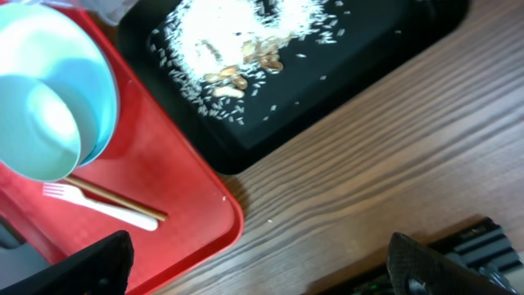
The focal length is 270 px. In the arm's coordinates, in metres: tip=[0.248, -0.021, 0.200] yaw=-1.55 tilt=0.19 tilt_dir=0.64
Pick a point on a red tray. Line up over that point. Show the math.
Red tray: at (150, 167)
Where the gripper would land: (281, 127)
Error right in the picture ≈ -0.163 m
Error up in the picture ≈ -0.058 m
Picture right, in the arm's axes = (cos(yaw), sin(yaw)) = (cos(-1.55), sin(-1.55)) = (0.021, -1.000)
Picture up, in the arm's axes = (-sin(yaw), cos(yaw)) = (1.000, 0.021)
Move = error right * picture right + error up * picture up = -0.163 * (0.021, -1.000) + (-0.058) * (1.000, 0.021) = (-0.061, 0.162) m
Target = tip + move = (0.248, -0.021) + (-0.061, 0.162) = (0.187, 0.141) m
Length of the move = sqrt((-0.061)^2 + 0.162^2) = 0.173 m
Lined up before the move (within 0.02 m)? 0.173 >= 0.02, so no
